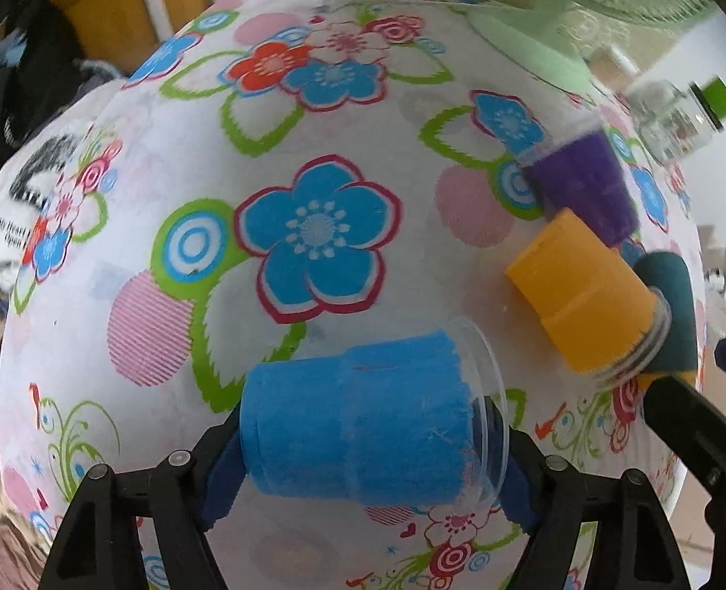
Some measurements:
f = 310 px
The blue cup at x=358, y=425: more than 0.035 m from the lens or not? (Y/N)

Y

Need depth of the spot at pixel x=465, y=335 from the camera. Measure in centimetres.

15.8

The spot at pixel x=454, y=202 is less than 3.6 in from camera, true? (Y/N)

N

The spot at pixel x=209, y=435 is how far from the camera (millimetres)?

80

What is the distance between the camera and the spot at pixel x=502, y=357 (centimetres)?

16.0

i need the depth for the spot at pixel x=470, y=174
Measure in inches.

7.2

